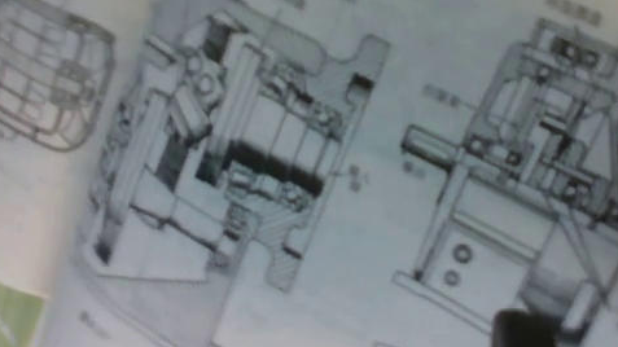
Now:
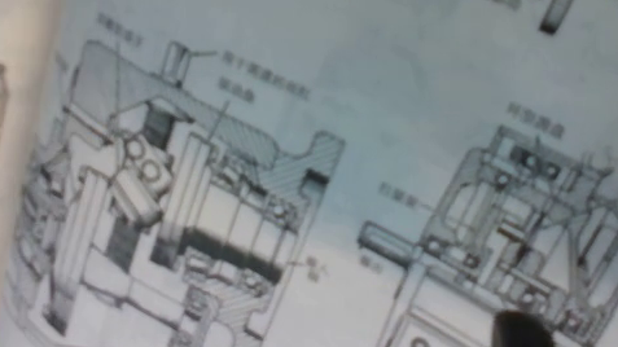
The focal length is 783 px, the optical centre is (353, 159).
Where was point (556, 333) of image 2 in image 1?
[599, 225]
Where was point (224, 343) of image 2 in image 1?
[262, 264]
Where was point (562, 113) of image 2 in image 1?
[599, 1]
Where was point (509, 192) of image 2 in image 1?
[551, 84]
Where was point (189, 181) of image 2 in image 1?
[240, 92]
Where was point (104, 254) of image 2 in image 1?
[154, 174]
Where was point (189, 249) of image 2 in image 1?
[233, 163]
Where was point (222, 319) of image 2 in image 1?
[260, 237]
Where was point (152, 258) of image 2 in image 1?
[197, 174]
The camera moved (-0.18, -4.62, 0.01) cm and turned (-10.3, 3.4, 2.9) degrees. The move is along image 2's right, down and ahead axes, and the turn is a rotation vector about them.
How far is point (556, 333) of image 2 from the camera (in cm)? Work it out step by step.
Match in image 1: (599, 225)
Lens distortion: small
With the camera's turn undone = (599, 225) rotated by (10.3, -3.4, -2.9) degrees = (549, 73)
Parallax in y = 73 − 333 = -260 px
Pixels from centre = 73 − 159 = -86 px
Depth = (focal length × move down − pixels from centre × move ahead) / parallax = (783 × (-4.62) − (-86) × 0.01) / (-260) = (-3617.46 − (-0.86)) / (-260) = -3616.6 / (-260) = 13.9 cm
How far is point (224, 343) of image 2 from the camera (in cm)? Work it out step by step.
Match in image 1: (262, 264)
Lens distortion: small
With the camera's turn undone = (262, 264) rotated by (10.3, -3.4, -2.9) degrees = (217, 129)
Parallax in y = 129 − 343 = -214 px
Pixels from centre = 129 − 159 = -30 px
Depth = (focal length × move down − pixels from centre × move ahead) / parallax = (783 × (-4.62) − (-30) × 0.01) / (-214) = (-3617.46 − (-0.3)) / (-214) = -3617.16 / (-214) = 16.9 cm
